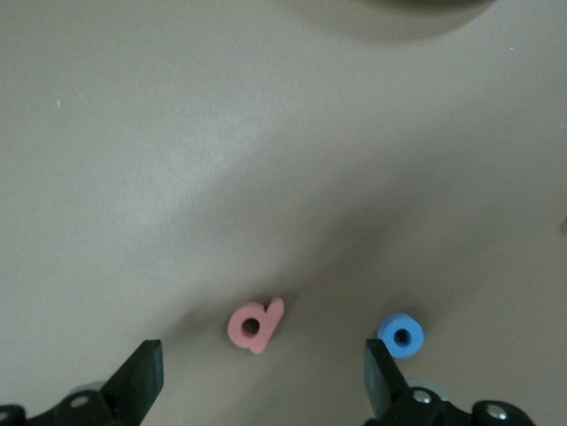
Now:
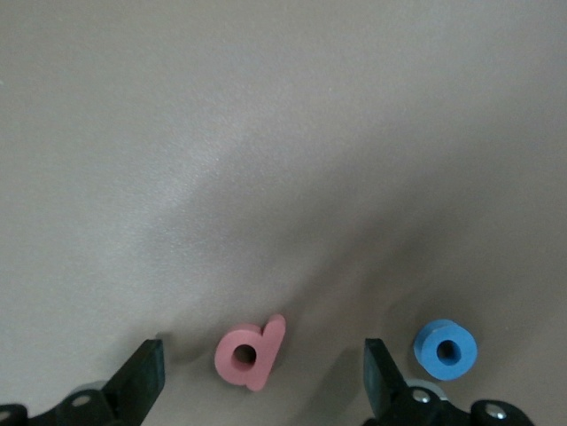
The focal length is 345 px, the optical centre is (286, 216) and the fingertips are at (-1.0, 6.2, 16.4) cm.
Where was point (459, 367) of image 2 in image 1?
[409, 349]
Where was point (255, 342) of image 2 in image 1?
[260, 317]
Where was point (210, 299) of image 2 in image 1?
[227, 281]
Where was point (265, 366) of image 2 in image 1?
[265, 336]
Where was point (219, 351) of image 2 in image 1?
[231, 322]
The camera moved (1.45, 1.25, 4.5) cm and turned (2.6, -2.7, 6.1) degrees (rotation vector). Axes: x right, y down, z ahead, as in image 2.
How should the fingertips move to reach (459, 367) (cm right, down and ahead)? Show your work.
Same point in image 1: (409, 349)
Lens distortion: small
With the camera's turn undone = (409, 349) rotated by (-2.6, 2.7, -6.1) degrees = (445, 355)
Parallax in x = 445 - 459 = -14 px
Pixels from centre = 445 - 286 = 159 px
Depth = (focal length · move right - pixels from centre · move ahead) / parallax = (345 · 1.45 - 159 · 4.5) / (-14) = (500.25 - 715.5) / (-14) = -215.25 / (-14) = 15.4 cm
Right of the camera = (x - centre x) · depth / focal length = (459 - 286) · 15.4 / 345 = 7.7 cm
Down from the camera = (y - centre y) · depth / focal length = (367 - 216) · 15.4 / 345 = 6.7 cm
From the fingertips = (right, down, depth) - fingertips = (7.7, 6.7, 15.4) - (-1.0, 6.2, 16.4) = (8.7, 0.5, -1.0) cm
Is that point where the fingertips would close? no
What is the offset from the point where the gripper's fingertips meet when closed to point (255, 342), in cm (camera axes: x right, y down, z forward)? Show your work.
Same point in image 1: (260, 317)
Lens distortion: small
With the camera's turn undone = (260, 317) rotated by (-2.6, 2.7, -6.1) degrees = (288, 335)
Parallax in x = 288 - 255 = 33 px
Pixels from centre = 288 - 286 = 2 px
Depth = (focal length · move right - pixels from centre · move ahead) / parallax = (345 · 1.45 - 2 · 4.5) / 33 = (500.25 - 9) / 33 = 491.25 / 33 = 14.9 cm
Right of the camera = (x - centre x) · depth / focal length = (255 - 286) · 14.9 / 345 = -1.3 cm
Down from the camera = (y - centre y) · depth / focal length = (342 - 216) · 14.9 / 345 = 5.4 cm
From the fingertips = (right, down, depth) - fingertips = (-1.3, 5.4, 14.9) - (-1.0, 6.2, 16.4) = (-0.3, -0.8, -1.5) cm
Is that point where the fingertips would close? yes
